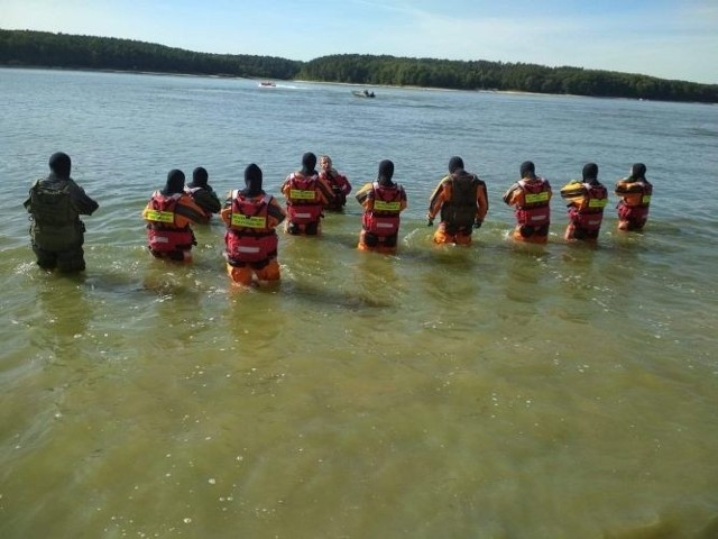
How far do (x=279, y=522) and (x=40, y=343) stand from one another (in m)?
4.04

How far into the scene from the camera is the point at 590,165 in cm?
1209

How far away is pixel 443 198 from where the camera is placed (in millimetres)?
10938

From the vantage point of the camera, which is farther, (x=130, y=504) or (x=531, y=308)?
(x=531, y=308)

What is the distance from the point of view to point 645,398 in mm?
6164

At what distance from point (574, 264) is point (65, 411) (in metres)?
8.34

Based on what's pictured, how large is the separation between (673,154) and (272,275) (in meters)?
26.2

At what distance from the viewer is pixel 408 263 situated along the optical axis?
10.6 m

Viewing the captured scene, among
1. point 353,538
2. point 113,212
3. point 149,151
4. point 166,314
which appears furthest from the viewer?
point 149,151

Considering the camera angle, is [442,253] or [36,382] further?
[442,253]

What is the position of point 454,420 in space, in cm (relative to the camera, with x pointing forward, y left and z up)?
(563, -85, -134)

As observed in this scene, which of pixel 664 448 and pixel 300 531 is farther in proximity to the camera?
pixel 664 448

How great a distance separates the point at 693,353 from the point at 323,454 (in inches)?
184

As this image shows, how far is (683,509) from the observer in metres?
4.61

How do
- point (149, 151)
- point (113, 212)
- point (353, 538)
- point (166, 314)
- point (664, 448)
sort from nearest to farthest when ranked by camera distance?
point (353, 538), point (664, 448), point (166, 314), point (113, 212), point (149, 151)

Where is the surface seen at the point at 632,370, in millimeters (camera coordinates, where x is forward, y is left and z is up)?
(6758, -2913, -1071)

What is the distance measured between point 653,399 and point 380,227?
18.6 ft

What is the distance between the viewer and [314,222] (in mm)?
12000

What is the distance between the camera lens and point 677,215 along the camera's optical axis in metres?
15.7

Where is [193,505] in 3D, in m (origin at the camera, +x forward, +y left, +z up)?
(4.49, 1.17, -1.67)

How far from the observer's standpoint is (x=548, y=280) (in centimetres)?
996

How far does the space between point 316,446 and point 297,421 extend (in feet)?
1.36

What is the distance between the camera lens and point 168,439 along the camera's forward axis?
5.22 meters
